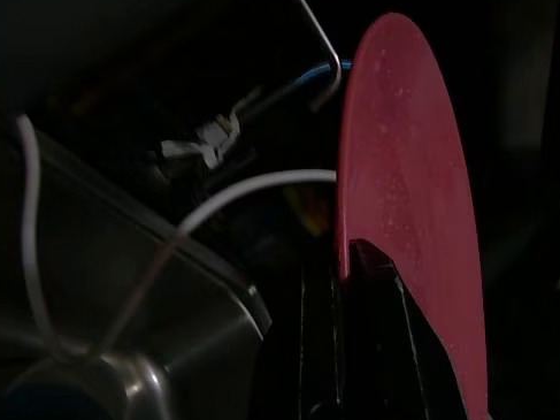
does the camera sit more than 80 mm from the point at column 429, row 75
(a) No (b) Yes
b
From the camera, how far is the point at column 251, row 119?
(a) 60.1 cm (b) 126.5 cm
a
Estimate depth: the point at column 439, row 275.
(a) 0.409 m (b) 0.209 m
b
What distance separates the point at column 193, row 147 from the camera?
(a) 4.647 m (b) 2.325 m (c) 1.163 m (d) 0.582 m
d
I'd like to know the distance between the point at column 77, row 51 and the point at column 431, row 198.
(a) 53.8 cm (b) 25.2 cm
b
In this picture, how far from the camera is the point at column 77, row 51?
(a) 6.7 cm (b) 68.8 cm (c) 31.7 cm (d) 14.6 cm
c
